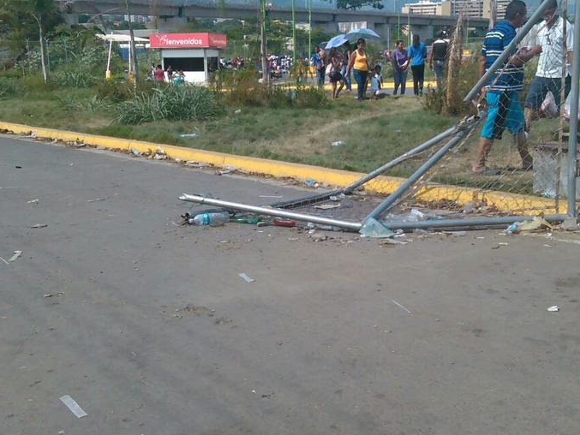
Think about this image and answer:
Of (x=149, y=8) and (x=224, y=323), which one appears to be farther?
(x=149, y=8)

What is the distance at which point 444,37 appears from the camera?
22.3 m

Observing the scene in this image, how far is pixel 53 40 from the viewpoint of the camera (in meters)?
42.6

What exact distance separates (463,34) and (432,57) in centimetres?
675

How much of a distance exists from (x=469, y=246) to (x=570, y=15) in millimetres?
2285

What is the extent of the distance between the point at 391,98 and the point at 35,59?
23.3 metres

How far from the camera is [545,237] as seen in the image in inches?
257

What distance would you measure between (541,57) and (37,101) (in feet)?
55.7

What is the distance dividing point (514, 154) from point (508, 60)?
7.54 ft

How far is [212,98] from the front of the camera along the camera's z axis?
16.3 meters

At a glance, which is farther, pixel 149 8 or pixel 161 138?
pixel 149 8

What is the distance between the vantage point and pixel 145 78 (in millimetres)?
18702

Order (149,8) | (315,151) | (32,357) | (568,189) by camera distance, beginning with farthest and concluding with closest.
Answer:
(149,8) → (315,151) → (568,189) → (32,357)

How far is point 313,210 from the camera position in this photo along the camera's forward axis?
7.85 meters

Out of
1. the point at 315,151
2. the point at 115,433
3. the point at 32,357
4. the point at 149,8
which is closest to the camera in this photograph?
the point at 115,433

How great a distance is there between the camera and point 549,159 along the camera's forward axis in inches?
282

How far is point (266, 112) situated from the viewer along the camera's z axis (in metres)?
15.8

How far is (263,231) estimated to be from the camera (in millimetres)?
7136

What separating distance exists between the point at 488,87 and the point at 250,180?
141 inches

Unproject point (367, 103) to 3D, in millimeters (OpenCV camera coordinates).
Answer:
(1657, -2457, 16682)

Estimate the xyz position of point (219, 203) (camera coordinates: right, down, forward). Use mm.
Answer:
(-685, -139, 7679)

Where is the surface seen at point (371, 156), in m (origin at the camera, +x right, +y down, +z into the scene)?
(1.11, -0.83, 10.55)

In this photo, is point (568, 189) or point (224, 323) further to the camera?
point (568, 189)
